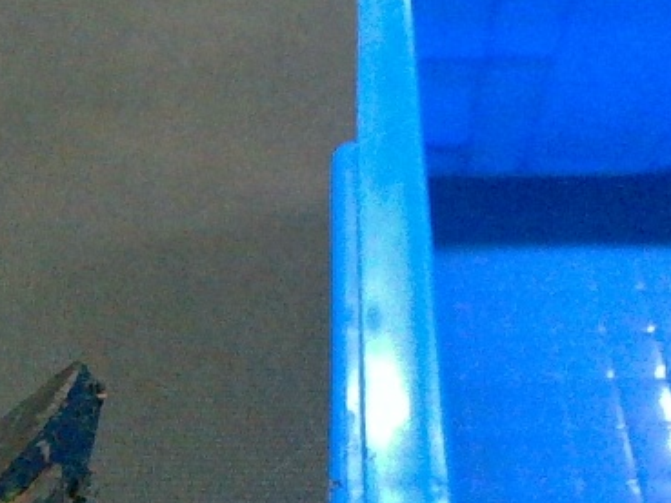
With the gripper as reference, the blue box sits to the right.
